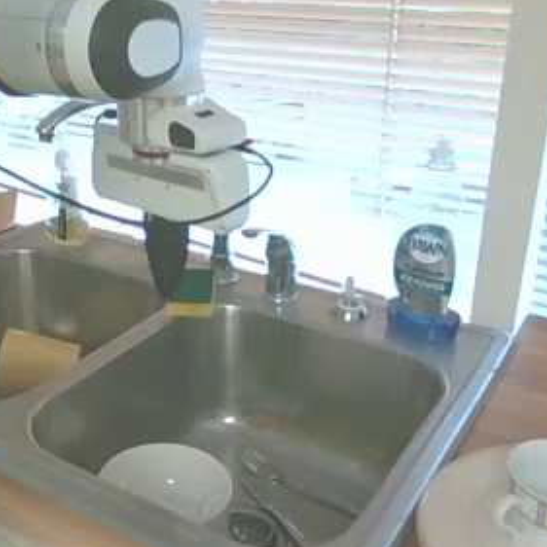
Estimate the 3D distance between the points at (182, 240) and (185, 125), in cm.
14.3
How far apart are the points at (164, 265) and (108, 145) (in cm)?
14.1
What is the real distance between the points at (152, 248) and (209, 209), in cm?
11.4
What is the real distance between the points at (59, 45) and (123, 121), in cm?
12.6
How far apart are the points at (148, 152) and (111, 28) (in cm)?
16.0
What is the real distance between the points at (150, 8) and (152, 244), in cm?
26.2
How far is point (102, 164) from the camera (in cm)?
82.5
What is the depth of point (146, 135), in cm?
72.4
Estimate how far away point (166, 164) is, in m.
0.755
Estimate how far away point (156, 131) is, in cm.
71.6
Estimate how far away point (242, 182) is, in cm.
72.5
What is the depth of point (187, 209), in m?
0.749
